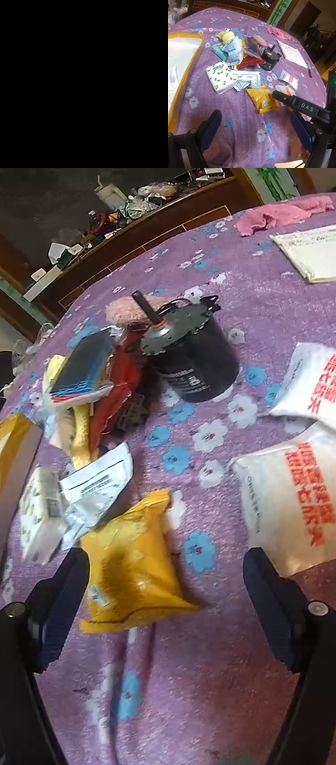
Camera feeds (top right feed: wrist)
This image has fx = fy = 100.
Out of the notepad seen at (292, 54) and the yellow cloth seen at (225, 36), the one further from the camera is the notepad.
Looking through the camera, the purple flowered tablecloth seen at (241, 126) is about 0.184 meters away.
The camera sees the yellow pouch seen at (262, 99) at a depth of 0.217 meters.
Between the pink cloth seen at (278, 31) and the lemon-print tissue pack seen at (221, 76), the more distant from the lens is the pink cloth.
